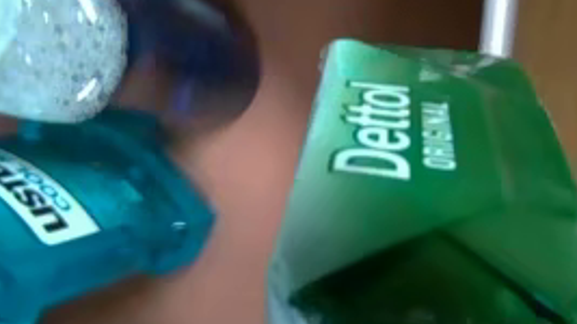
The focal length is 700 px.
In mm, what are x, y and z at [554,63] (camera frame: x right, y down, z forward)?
(92, -34, 237)

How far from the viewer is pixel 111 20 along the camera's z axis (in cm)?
18.4

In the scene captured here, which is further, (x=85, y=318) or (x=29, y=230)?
(x=85, y=318)

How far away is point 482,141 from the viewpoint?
0.238 ft

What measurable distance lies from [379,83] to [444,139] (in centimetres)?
1.5

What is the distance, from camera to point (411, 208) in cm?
6.1

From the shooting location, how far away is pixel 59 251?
197mm

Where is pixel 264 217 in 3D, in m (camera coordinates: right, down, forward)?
(-0.009, 0.022, 0.277)

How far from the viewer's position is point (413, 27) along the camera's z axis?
9.87 inches

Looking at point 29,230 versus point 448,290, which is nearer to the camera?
point 448,290

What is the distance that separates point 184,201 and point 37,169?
0.06 m

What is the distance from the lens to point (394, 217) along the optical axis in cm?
6.0

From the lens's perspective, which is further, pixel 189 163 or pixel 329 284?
pixel 189 163

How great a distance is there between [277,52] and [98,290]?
129mm

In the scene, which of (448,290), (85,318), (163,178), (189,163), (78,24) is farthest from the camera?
(85,318)

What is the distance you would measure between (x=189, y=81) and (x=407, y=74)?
0.15 meters

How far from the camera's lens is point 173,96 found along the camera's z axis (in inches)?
8.75

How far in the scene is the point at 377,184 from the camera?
6.5 centimetres

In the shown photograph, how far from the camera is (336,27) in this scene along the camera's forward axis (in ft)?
0.85

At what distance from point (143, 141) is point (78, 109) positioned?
0.08 m

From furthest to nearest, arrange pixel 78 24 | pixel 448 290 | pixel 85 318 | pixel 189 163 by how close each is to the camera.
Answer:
pixel 85 318 → pixel 189 163 → pixel 78 24 → pixel 448 290

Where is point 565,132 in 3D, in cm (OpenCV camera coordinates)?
(9.6, -1.0, 23.7)

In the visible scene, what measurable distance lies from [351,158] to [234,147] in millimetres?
212
